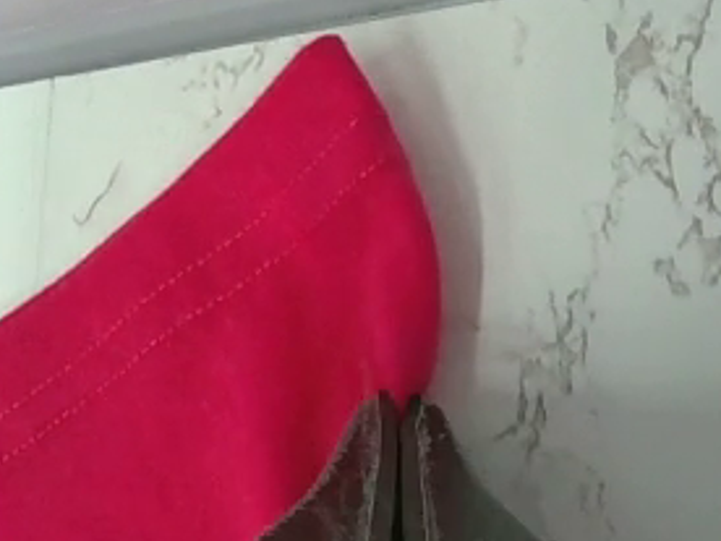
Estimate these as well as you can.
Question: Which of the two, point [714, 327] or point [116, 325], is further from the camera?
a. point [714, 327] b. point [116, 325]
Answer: b. point [116, 325]

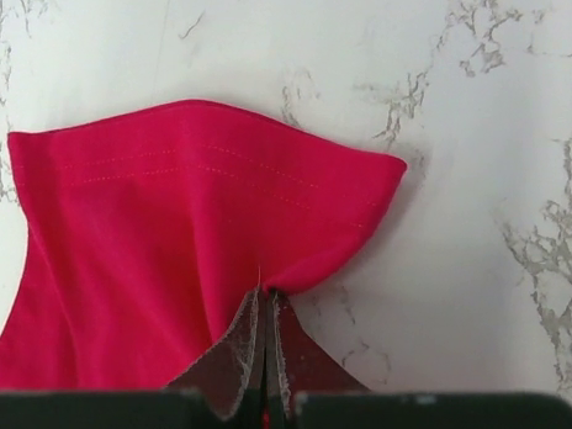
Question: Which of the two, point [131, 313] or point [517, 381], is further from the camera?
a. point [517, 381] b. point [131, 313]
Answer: b. point [131, 313]

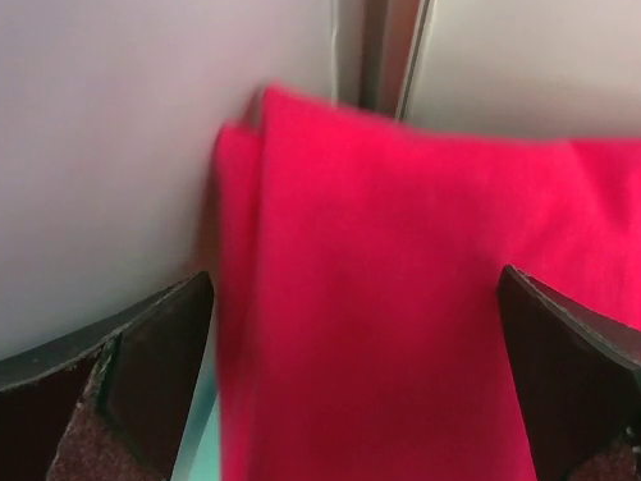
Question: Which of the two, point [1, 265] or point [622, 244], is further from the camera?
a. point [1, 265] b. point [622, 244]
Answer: b. point [622, 244]

